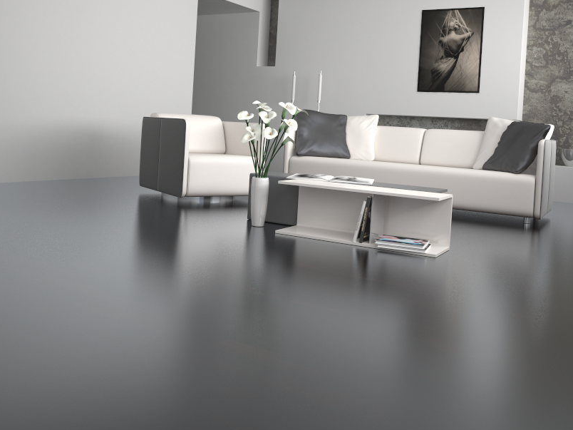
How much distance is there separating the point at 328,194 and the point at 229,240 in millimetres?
781

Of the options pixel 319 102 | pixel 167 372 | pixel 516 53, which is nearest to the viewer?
pixel 167 372

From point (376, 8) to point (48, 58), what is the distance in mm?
4125

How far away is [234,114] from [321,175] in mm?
5103

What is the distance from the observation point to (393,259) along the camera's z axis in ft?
10.7

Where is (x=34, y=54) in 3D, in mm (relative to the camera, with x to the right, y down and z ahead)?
(-2332, -1473, 5613)

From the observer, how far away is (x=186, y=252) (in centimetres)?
310

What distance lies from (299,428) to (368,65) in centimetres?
700

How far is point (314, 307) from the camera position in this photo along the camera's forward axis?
2315 mm

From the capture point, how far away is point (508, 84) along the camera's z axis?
7089 mm

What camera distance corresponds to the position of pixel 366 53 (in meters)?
7.91

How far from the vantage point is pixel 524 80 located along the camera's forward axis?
7239mm

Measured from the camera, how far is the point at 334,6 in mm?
8076

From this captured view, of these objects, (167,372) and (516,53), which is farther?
(516,53)

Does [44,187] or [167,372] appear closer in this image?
[167,372]

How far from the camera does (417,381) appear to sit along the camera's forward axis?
171 centimetres

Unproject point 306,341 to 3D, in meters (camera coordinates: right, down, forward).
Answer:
(0.06, 0.38, 1.95)

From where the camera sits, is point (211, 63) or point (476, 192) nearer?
point (476, 192)

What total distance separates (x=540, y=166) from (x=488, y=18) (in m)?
3.03

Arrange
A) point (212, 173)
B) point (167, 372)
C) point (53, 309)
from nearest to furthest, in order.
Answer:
point (167, 372) < point (53, 309) < point (212, 173)

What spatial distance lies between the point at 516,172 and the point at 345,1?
4.07 m

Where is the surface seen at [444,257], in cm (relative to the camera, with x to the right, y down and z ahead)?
(83, 22, 339)

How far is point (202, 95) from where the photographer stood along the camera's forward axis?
9306 millimetres
